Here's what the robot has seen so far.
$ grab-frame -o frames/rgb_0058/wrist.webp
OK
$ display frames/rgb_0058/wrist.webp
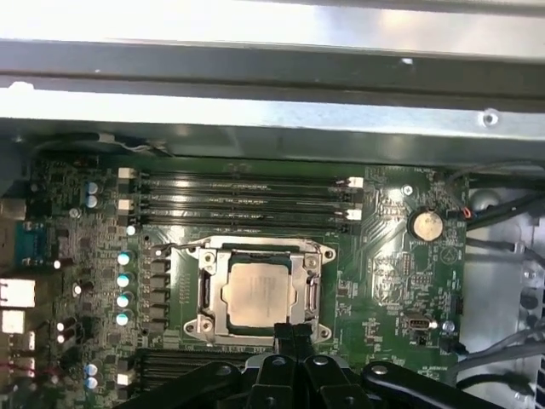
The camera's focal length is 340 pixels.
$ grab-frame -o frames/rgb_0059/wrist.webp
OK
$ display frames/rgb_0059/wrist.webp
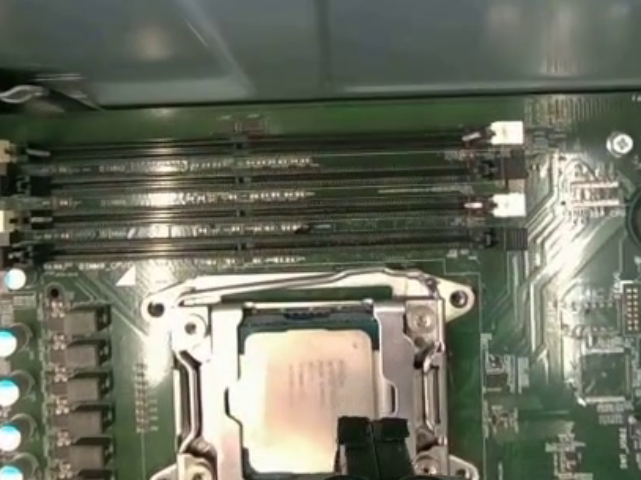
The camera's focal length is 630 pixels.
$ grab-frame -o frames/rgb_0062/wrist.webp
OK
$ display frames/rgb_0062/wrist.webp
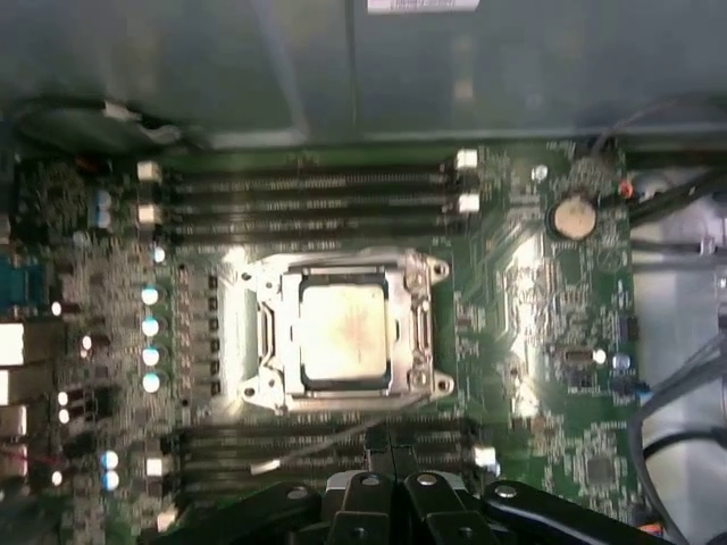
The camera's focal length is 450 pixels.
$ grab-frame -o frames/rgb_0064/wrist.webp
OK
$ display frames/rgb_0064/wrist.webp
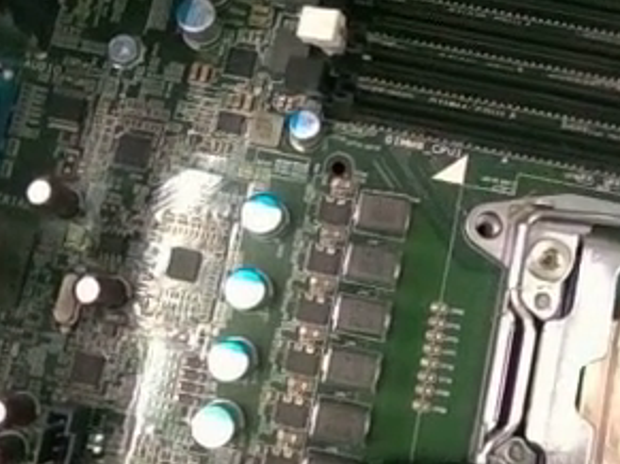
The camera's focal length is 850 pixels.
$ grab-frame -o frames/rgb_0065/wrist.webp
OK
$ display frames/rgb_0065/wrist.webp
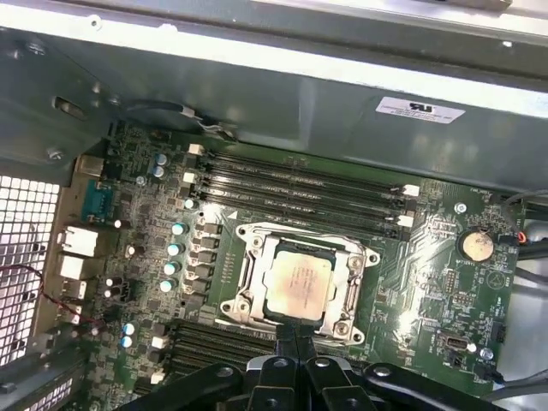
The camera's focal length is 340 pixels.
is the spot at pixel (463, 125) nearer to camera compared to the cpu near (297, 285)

Yes

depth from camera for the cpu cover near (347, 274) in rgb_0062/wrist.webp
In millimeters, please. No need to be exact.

Around 216 mm

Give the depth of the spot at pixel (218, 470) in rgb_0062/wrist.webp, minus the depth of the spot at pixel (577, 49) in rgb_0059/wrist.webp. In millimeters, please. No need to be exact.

71 mm

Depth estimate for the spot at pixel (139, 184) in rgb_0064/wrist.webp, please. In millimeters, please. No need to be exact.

Around 177 mm

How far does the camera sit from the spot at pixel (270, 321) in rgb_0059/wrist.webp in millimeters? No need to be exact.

Around 193 mm

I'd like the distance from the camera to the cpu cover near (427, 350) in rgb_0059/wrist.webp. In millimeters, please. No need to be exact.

Around 191 mm

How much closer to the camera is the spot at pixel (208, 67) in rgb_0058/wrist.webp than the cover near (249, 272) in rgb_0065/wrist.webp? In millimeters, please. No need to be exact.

158 mm

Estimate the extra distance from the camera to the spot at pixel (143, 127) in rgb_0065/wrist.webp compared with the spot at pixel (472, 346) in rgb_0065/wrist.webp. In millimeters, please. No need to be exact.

Around 34 mm

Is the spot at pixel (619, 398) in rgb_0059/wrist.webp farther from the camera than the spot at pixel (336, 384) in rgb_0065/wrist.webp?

Yes

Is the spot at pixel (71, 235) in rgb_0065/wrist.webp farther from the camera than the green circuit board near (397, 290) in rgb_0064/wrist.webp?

Yes

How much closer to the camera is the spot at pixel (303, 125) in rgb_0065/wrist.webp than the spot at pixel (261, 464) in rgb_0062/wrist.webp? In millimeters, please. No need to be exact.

31 mm

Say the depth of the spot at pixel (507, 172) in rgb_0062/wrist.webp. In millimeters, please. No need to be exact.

Around 223 mm

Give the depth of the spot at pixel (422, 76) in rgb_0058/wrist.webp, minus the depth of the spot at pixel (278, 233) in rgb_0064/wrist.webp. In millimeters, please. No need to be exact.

-90 mm

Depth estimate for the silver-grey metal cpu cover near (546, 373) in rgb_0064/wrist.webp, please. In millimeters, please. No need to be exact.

Around 162 mm

